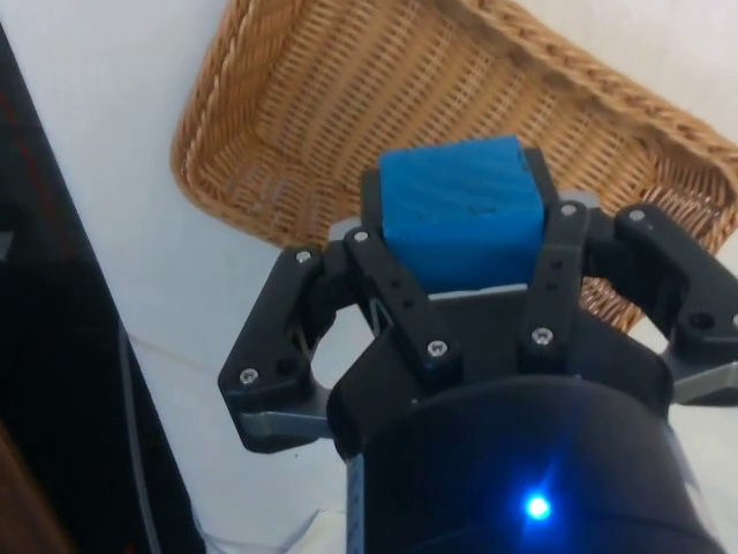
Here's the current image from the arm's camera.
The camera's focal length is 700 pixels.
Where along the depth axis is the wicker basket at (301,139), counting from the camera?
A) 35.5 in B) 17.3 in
B)
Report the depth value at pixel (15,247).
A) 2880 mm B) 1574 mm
B)
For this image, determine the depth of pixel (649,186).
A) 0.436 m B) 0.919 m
A)
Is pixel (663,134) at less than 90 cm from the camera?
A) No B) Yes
B)
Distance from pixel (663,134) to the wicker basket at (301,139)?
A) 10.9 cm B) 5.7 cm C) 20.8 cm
C)
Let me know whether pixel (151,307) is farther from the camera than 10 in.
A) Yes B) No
A)
